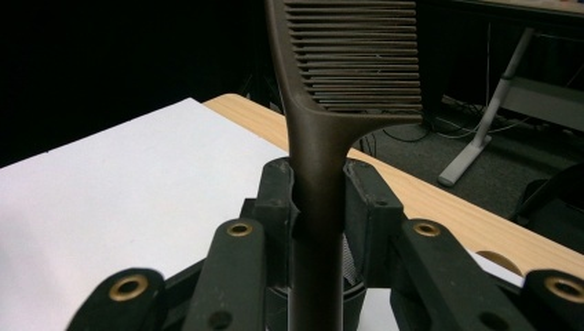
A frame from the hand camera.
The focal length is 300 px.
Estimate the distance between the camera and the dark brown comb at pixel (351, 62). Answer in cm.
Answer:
About 10.1 cm
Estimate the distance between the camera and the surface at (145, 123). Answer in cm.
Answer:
About 50.8 cm
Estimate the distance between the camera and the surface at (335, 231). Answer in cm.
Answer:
About 9.8 cm
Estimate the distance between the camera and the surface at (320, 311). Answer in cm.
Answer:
About 10.2 cm
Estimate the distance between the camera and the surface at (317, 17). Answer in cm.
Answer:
About 9.7 cm
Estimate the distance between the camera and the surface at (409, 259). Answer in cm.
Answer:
About 6.5 cm
